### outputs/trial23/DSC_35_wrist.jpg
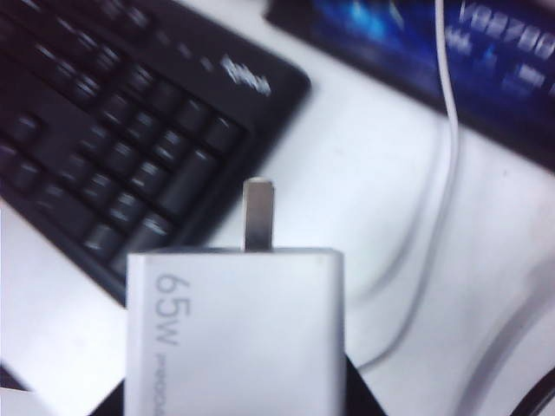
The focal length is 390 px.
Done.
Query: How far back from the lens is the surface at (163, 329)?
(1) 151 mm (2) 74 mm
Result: (2) 74 mm
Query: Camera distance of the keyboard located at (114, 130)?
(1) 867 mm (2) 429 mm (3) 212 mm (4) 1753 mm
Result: (3) 212 mm
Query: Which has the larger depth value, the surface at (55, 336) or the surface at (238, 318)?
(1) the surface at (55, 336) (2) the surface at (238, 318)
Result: (1) the surface at (55, 336)
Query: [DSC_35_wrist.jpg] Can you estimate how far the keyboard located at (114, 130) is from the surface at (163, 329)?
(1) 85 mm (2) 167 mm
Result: (2) 167 mm
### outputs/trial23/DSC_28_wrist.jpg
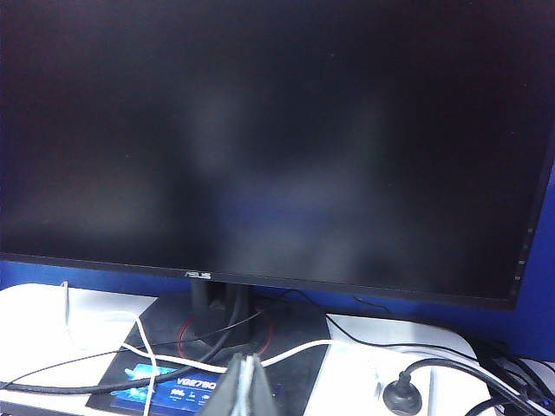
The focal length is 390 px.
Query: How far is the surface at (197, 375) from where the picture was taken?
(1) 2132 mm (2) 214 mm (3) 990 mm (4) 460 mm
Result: (4) 460 mm
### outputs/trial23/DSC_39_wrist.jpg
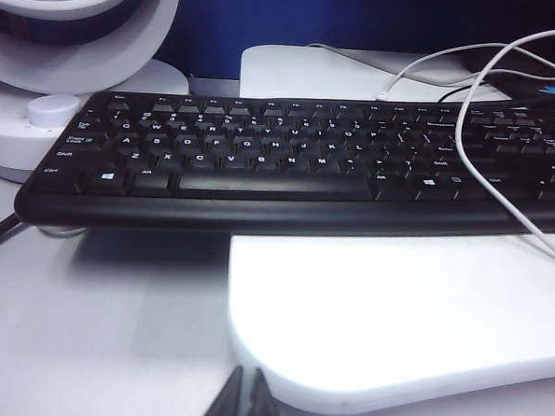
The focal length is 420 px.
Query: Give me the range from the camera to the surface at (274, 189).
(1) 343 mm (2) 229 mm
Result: (2) 229 mm
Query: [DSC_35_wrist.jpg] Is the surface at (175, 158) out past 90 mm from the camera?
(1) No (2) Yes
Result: (2) Yes
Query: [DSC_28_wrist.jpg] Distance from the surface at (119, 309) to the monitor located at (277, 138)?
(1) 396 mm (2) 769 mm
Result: (1) 396 mm
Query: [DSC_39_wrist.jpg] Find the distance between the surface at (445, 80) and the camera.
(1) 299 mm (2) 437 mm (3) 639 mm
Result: (2) 437 mm
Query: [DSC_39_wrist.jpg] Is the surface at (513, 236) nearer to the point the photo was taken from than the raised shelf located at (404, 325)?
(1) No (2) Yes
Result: (1) No
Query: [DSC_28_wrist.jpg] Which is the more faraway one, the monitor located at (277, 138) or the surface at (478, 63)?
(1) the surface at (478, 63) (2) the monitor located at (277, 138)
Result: (2) the monitor located at (277, 138)
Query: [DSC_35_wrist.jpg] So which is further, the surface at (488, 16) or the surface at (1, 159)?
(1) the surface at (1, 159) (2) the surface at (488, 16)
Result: (1) the surface at (1, 159)
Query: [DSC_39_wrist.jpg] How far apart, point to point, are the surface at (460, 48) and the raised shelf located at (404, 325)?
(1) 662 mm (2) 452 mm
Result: (2) 452 mm
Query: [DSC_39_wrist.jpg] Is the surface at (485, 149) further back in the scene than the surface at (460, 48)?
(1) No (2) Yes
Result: (1) No
